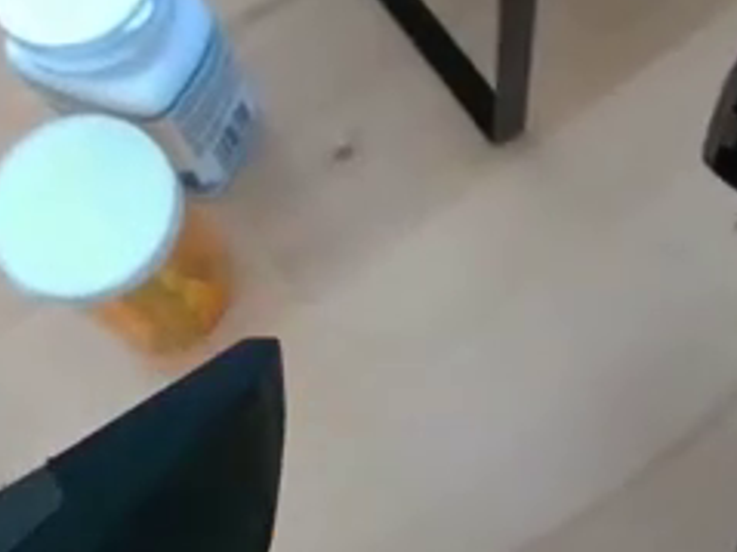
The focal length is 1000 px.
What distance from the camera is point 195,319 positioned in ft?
0.910

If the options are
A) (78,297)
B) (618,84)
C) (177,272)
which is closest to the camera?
(78,297)

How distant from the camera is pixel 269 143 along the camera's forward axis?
303mm

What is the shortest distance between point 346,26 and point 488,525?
0.157 m

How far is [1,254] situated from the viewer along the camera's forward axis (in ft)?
0.760

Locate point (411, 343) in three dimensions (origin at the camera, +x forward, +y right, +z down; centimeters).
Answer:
(27.9, 1.2, 1.8)

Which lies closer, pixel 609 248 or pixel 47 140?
pixel 47 140

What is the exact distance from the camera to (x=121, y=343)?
0.943 ft

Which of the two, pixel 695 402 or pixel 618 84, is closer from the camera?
pixel 695 402

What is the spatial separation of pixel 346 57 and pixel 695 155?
0.361ft

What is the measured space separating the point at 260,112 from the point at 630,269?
0.395ft

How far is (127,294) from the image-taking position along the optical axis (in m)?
0.242

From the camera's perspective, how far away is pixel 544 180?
11.39 inches

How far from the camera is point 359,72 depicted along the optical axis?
30.7cm

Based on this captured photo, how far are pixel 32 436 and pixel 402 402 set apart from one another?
0.102m

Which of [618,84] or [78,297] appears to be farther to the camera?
[618,84]

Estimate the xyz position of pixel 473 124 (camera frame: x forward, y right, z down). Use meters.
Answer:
(0.297, 0.032, -0.046)

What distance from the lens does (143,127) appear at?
259 mm

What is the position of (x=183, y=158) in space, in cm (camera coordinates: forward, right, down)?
(27.9, -5.1, -3.3)

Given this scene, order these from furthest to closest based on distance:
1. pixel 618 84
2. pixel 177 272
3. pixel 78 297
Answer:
1. pixel 618 84
2. pixel 177 272
3. pixel 78 297

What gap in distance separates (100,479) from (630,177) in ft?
0.775

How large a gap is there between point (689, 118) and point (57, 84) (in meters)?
0.177

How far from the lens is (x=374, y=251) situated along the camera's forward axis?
0.946 ft
